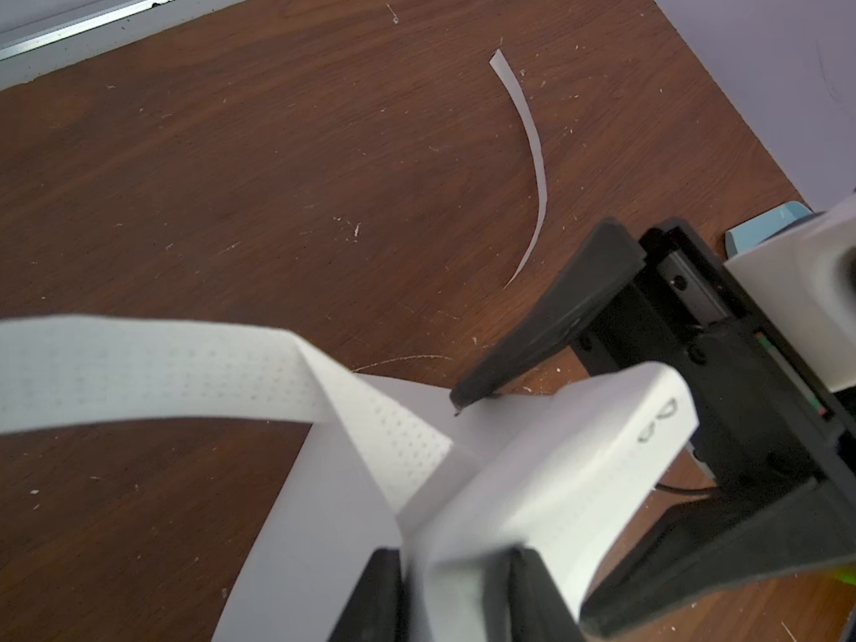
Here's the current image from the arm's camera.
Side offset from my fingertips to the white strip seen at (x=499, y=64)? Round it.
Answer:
To line the gripper up with the white strip seen at (x=499, y=64), it needs to move 0.04 m to the right.
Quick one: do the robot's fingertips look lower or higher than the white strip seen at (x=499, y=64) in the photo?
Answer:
In the photo, the robot's fingertips appear lower than the white strip seen at (x=499, y=64).
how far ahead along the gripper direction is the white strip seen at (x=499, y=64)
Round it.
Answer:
In the gripper's forward direction, the gap from the tips to the white strip seen at (x=499, y=64) measures 0.41 m.
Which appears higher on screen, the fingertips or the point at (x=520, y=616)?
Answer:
The fingertips are higher in the picture.
